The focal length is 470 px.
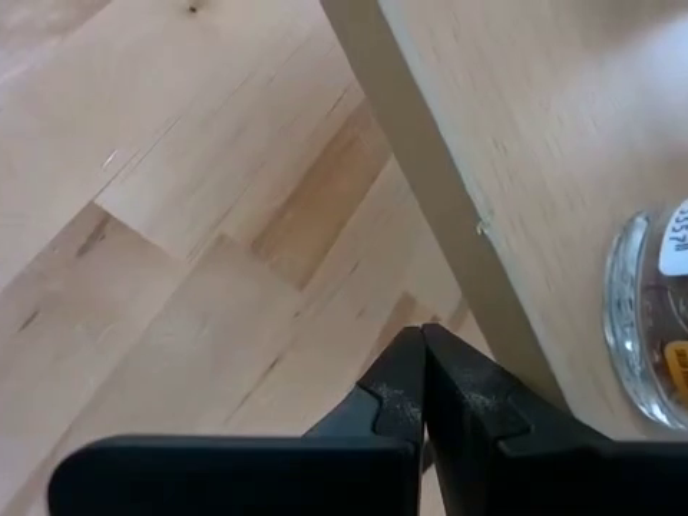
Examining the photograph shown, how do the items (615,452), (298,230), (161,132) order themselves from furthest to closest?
(298,230)
(161,132)
(615,452)

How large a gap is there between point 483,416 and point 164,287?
14.8 cm

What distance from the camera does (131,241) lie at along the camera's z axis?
0.579ft

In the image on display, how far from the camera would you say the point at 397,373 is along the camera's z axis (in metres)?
0.076

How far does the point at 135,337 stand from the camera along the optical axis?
0.173 meters

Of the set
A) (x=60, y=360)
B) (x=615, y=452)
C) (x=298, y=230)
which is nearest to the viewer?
(x=615, y=452)

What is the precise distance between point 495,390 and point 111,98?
6.91 inches

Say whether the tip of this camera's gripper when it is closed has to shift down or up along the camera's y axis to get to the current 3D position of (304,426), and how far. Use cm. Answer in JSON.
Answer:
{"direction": "down", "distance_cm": 5.2}

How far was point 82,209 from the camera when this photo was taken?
17.0 cm

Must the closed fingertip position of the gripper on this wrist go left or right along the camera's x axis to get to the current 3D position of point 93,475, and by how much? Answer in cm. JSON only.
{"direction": "left", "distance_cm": 3.6}

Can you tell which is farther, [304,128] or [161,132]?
[304,128]

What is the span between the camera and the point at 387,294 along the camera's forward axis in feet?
0.745

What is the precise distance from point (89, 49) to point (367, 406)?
0.178 m

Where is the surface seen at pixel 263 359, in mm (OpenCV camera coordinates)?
(-33, 42, 194)

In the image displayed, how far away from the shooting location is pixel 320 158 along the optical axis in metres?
0.219

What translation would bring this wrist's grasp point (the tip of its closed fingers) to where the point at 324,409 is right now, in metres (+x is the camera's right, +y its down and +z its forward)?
(-0.025, 0.047, 0.096)

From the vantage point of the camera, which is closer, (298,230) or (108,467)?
(108,467)

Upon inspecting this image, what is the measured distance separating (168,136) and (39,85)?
44 millimetres

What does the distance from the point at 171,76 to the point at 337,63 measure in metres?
0.080

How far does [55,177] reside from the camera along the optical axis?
0.168 metres

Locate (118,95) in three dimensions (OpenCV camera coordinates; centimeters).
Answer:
(-8.5, -6.1, 18.0)

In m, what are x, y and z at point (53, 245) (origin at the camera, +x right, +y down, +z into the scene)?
(-0.099, -0.004, 0.165)

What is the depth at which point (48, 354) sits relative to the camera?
0.160m

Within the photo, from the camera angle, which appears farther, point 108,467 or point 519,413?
point 519,413

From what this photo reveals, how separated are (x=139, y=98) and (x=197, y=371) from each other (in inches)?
4.25

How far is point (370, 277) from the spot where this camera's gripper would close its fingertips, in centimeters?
11.6

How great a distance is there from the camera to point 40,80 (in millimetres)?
169
